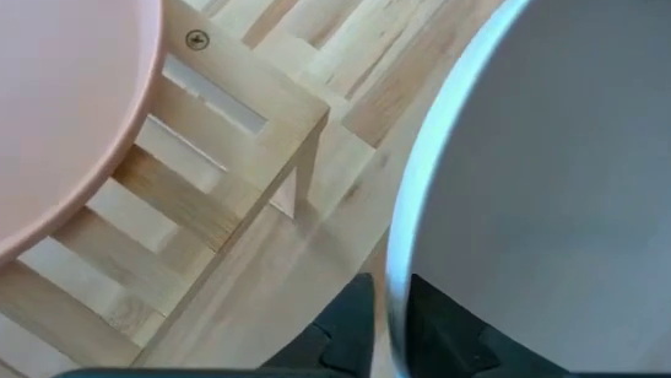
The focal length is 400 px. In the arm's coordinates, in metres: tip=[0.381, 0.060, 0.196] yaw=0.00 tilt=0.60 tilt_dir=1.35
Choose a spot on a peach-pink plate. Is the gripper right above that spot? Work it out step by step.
Peach-pink plate: at (46, 122)
Spot straight below the gripper: (367, 299)
Offset right in the image ≈ -0.114 m
Offset up in the image ≈ 0.059 m
Image right, in the arm's axes = (cos(yaw), sin(yaw)) = (cos(0.00), sin(0.00)) = (1.000, 0.000)
Image up, in the arm's axes = (-sin(yaw), cos(yaw)) = (0.000, 1.000)
Move = offset right · image right + offset up · image up = -0.114 · (1.000, 0.000) + 0.059 · (0.000, 1.000) = (-0.114, 0.059) m
Goal = tip + move = (0.381, 0.060) + (-0.114, 0.059) = (0.267, 0.119) m
Length of the move = √((-0.114)² + 0.059²) = 0.128 m
Lined up (within 0.02 m)? 0.128 ≥ 0.02, so no
